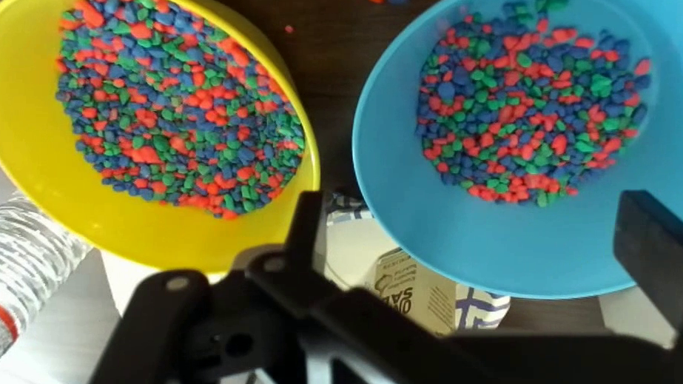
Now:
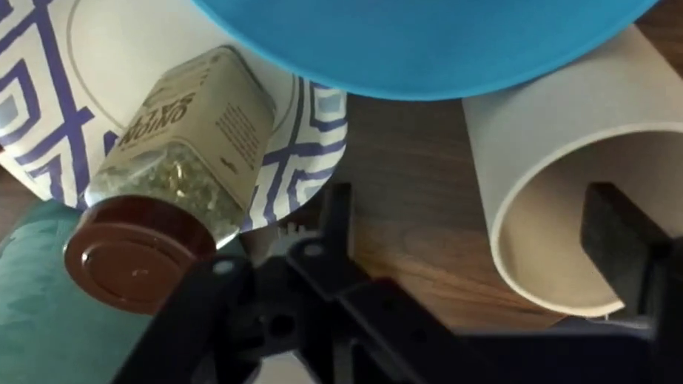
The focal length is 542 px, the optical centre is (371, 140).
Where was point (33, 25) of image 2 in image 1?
hidden
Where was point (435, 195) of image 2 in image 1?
[579, 316]
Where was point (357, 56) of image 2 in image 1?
[518, 273]
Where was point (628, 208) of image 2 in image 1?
on the gripper
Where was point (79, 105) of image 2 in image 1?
hidden
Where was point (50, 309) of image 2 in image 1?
out of view
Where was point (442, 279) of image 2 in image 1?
hidden
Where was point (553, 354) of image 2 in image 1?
on the gripper
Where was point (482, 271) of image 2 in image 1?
hidden
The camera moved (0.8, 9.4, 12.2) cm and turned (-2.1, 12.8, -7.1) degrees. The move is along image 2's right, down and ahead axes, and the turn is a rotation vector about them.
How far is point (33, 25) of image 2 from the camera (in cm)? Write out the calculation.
Match in image 1: hidden, so can't triangulate
Depth ≈ 21.9 cm
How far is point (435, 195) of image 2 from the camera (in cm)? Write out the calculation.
Match in image 1: (579, 316)
Lens distortion: small
With the camera's turn undone = (579, 316) rotated by (2.1, -12.8, 7.1) degrees = (428, 301)
Disparity in y = 301 − 195 = 106 px
Pixels from centre = 301 − 140 = 161 px
Depth = (focal length × move down − pixels from centre × move ahead) / disparity = (542 × 9.4 − 161 × 12.2) / 106 = (5094.8 − 1964.2) / 106 = 3130.6 / 106 = 29.5 cm
